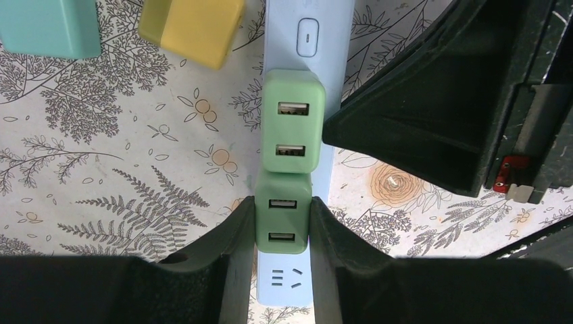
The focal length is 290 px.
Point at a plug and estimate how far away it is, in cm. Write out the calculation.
Position in the image: (293, 89)
Edges: (261, 120), (322, 122)
Size in pixels = √((322 − 261)² + (122 − 120)²) = 61 px
Physical size ≈ 2.4 cm
Depth = focal length × physical size / size in pixels = 290 × 2.4 / 61 = 11.4 cm
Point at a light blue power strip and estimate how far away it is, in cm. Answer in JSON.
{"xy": [289, 36], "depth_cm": 14.7}
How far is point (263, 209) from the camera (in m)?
0.130
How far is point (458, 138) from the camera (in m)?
0.114
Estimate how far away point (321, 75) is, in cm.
15.4
